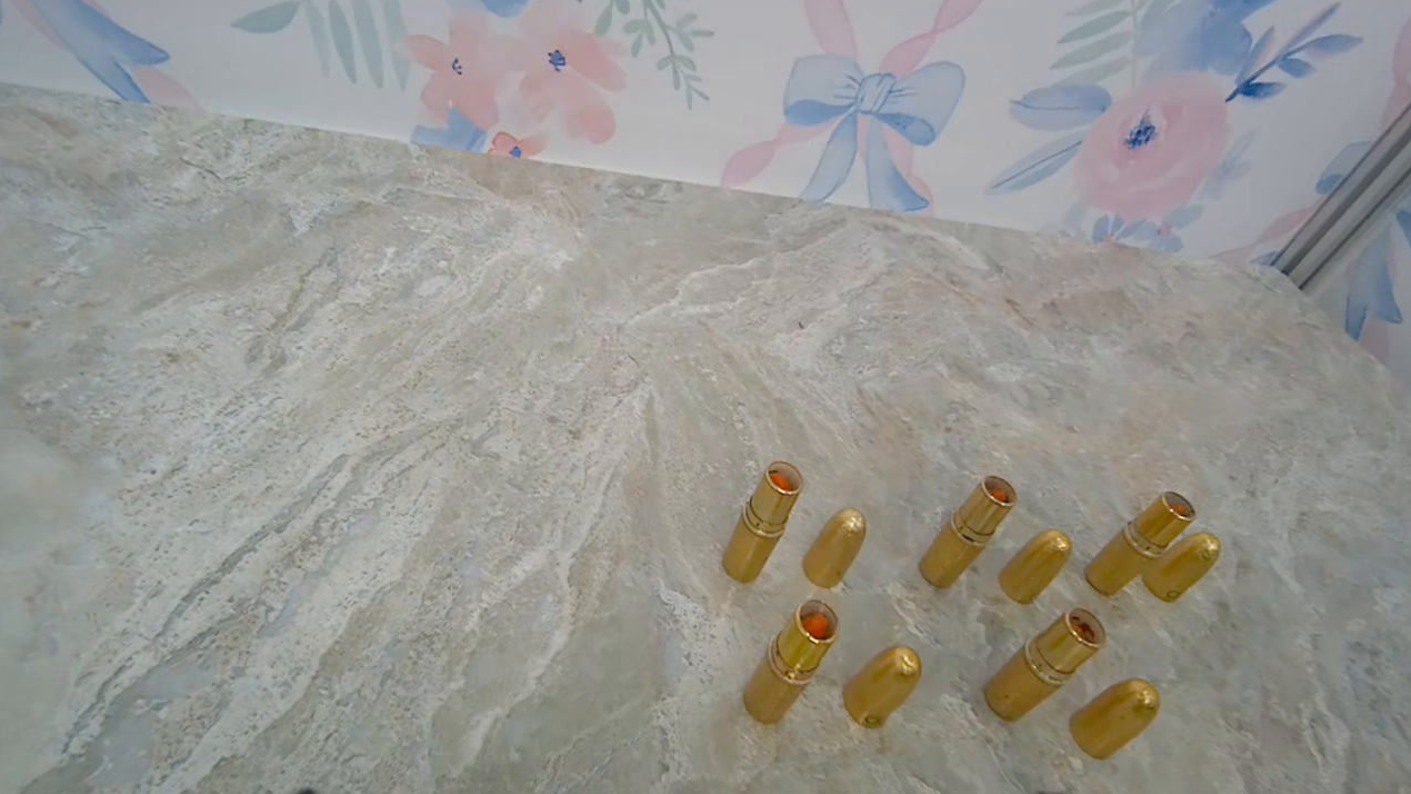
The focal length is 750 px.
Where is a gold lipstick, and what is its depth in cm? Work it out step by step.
Pixel: (992, 498)
Endpoints: (927, 582), (1007, 482)
Apparent span = √((1007 − 927)² + (582 − 482)²) = 128 px
Real span ≈ 6.0 cm
Depth = focal length × real span ÷ apparent span = 750 × 6.0 ÷ 128 = 35.2 cm
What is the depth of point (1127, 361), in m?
0.546
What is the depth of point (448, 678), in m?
0.274
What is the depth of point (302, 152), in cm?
47.0
